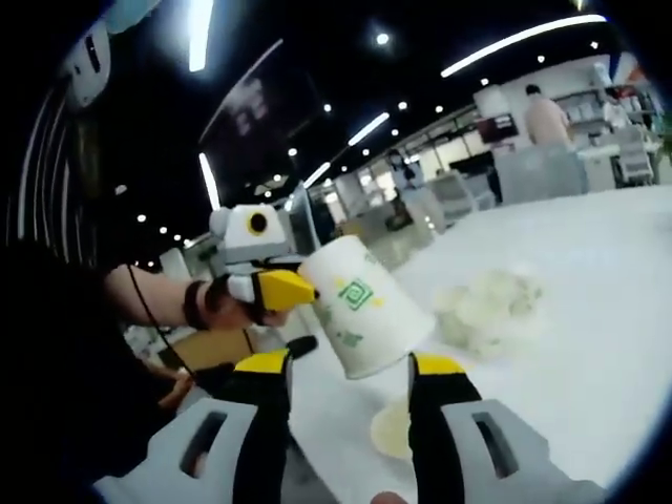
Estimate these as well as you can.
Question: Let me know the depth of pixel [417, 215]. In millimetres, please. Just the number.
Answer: 3077

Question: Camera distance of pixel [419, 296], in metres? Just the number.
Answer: 0.542

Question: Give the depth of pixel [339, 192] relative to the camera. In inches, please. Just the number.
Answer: 242.9

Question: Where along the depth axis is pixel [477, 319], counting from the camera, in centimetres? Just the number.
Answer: 24.3

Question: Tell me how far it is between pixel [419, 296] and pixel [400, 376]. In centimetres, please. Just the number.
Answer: 26.5

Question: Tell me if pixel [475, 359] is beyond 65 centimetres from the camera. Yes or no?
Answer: No

